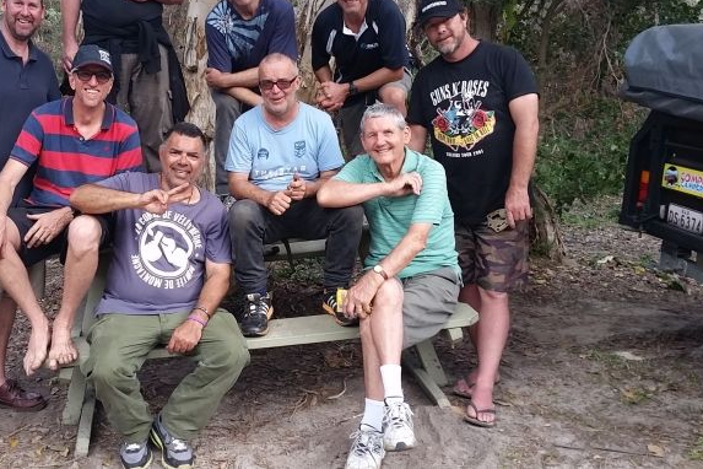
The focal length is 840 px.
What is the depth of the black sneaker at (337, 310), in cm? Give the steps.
Opposite edges: (341, 288), (341, 326)
True size parallel to the image plane: about 18.6 cm
Size in the image = 326 - 288 = 38 px
Depth = focal length * true size / size in the image = 840 * 18.6 / 38 = 411.2 cm
